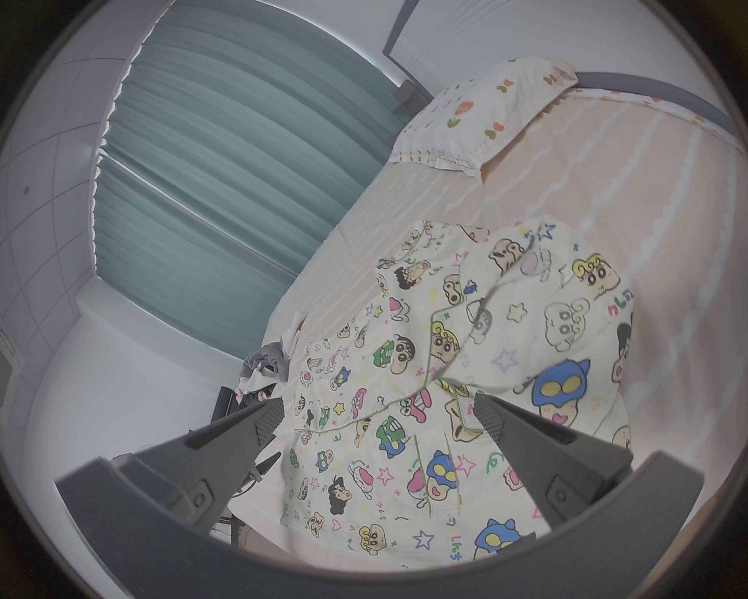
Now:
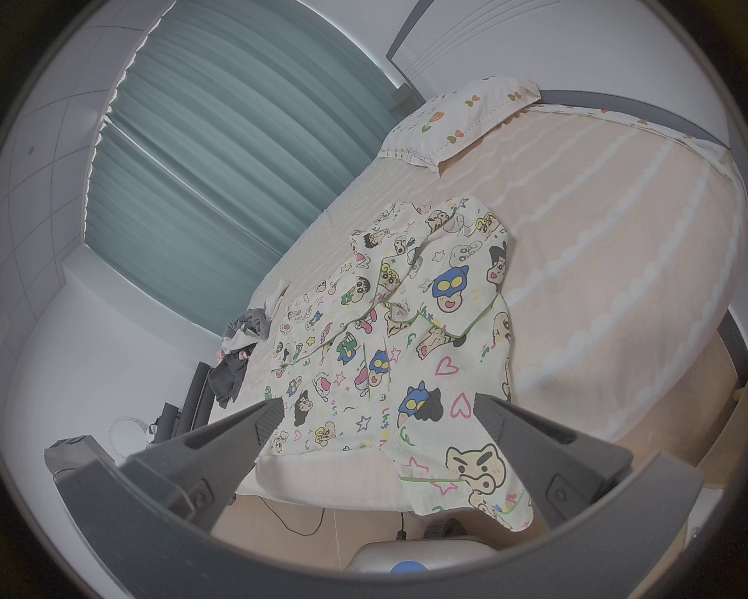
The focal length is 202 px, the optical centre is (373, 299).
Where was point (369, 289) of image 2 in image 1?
[415, 356]
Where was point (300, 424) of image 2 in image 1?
[338, 513]
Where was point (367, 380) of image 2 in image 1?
[425, 489]
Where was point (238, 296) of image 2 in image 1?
[254, 319]
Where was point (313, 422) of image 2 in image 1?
[354, 518]
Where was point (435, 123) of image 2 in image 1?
[464, 115]
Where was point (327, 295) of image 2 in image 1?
[354, 348]
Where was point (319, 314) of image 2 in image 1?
[346, 371]
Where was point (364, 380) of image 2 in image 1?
[420, 487]
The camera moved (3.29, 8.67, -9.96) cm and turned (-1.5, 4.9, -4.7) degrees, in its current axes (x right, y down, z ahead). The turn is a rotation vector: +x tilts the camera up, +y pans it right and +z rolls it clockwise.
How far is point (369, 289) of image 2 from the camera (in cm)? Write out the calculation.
Same point in image 1: (415, 356)
Lens distortion: small
Corrected for the turn = (415, 356) rotated by (1.5, -4.9, 4.7) degrees = (393, 352)
Parallax in y = 352 - 289 = 63 px
Pixels from centre = 352 - 299 = 53 px
Depth = (focal length · move down - pixels from centre · move ahead) / parallax = (202 · 8.67 - 53 · (-9.96)) / 63 = (1751.34 - (-527.88)) / 63 = 2279.22 / 63 = 36.2 cm
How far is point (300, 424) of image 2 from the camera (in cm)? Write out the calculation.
Same point in image 1: (338, 513)
Lens distortion: too large to triangulate
Depth ≈ 31.0 cm
